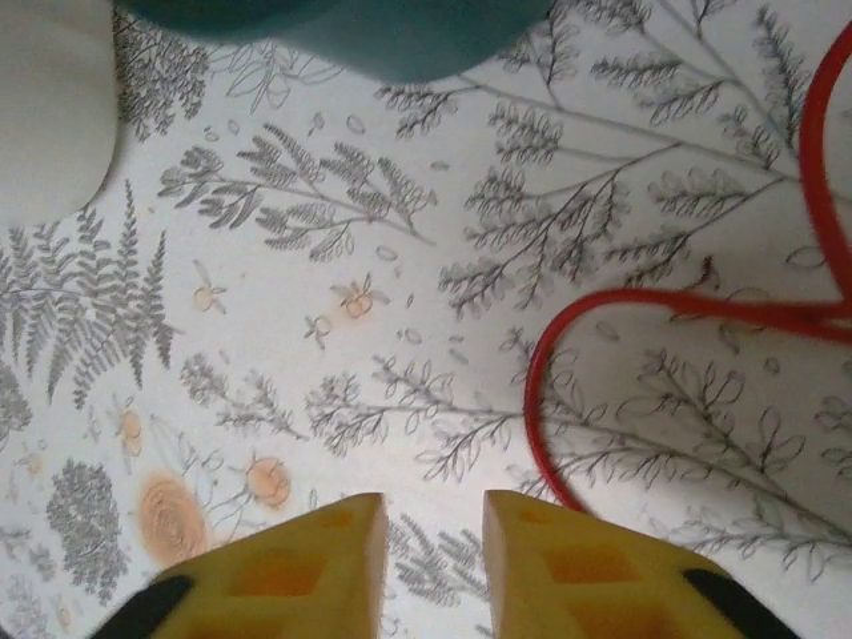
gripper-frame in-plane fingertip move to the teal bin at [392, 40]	8 mm left, 78 mm up
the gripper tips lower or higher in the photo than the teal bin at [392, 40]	lower
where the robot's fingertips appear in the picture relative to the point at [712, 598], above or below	above
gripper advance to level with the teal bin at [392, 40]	37 mm
